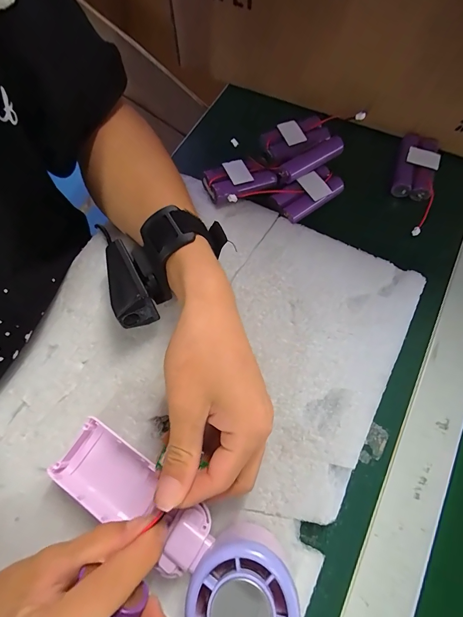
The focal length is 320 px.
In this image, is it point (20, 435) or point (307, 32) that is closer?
point (20, 435)

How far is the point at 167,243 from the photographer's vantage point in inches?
8.53

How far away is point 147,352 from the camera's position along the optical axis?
0.254 meters

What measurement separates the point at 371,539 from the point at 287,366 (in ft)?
0.423

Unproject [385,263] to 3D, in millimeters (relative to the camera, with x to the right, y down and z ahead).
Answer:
(136, -40, 281)

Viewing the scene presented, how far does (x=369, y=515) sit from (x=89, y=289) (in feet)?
0.905

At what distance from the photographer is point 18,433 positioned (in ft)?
0.761

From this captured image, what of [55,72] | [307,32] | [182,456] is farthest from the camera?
[307,32]

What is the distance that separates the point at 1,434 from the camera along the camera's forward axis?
0.231m

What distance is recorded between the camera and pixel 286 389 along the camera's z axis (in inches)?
9.65

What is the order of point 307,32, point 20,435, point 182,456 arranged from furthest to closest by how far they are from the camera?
point 307,32 > point 20,435 > point 182,456

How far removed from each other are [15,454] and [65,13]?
302 millimetres

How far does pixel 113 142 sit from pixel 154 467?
24.2cm

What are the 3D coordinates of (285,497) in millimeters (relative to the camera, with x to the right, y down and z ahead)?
(37, 129, 217)

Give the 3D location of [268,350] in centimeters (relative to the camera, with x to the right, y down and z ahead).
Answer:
(3.0, 3.4, 25.5)

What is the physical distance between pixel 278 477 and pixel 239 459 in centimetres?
6.6

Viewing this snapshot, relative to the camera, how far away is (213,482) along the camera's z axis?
177mm

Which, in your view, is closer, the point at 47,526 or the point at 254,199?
the point at 47,526

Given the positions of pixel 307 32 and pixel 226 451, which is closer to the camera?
pixel 226 451

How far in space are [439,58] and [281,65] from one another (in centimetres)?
23.6

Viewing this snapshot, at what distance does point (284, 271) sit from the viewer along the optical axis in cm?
27.7

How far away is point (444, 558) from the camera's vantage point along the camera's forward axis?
49.1 cm

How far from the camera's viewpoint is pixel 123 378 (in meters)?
0.248
